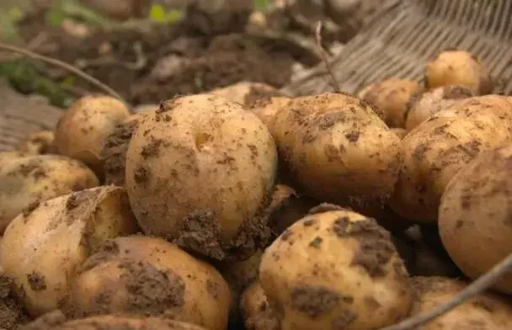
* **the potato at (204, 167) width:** 6.3 cm
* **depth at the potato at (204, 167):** 47.3 cm
